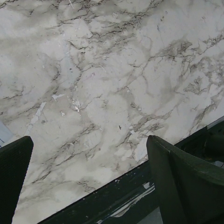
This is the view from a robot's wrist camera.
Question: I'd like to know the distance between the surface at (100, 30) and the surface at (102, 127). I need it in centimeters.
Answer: About 15.3 cm, straight-line.

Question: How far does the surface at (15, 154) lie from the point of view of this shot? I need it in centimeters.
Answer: Maybe 11.6 cm.

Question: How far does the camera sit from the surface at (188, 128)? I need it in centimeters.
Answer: Maybe 48.9 cm.

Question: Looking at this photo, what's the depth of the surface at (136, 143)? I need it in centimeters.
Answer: The depth is 39.1 cm.

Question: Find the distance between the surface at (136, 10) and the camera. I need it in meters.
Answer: 0.344 m, roughly.

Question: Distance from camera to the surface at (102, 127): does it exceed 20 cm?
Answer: Yep.

